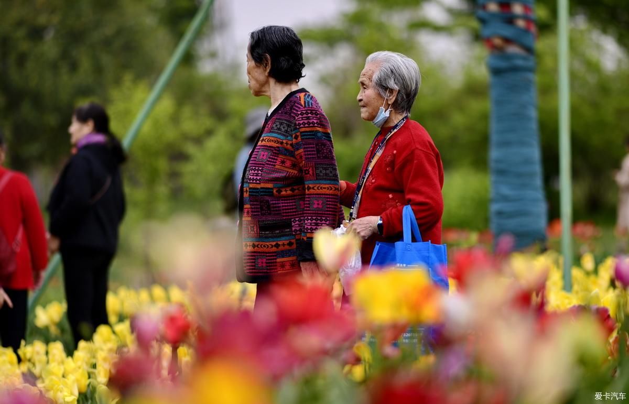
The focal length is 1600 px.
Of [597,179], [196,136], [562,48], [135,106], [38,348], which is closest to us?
[38,348]

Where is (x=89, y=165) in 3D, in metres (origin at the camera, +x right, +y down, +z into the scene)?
(-1.23, -0.20, 8.72)

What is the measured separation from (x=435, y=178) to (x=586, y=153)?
106 ft

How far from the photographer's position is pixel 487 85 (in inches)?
1574

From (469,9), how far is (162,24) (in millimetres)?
32353

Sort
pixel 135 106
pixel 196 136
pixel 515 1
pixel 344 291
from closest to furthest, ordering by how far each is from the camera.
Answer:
1. pixel 344 291
2. pixel 515 1
3. pixel 135 106
4. pixel 196 136

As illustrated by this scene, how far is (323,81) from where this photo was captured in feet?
158

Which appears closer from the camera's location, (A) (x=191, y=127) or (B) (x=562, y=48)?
(B) (x=562, y=48)

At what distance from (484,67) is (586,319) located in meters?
39.6

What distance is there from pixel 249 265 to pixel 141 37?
46056mm

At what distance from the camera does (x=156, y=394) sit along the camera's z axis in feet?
6.01

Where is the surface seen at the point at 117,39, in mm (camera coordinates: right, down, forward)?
(-6128, -5059, 49844)

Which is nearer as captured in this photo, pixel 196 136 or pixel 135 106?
pixel 135 106

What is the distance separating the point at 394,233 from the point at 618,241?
9821 mm

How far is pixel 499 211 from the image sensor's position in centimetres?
1300

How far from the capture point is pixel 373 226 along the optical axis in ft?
16.4

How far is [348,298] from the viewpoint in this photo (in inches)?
194

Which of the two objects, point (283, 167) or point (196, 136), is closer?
point (283, 167)

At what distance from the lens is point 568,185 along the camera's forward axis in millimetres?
9062

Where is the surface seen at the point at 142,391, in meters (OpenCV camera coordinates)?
(-0.22, 0.24, 2.03)

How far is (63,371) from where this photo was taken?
625 centimetres

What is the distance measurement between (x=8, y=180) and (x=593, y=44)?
2974 cm

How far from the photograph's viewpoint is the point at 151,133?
22094 mm
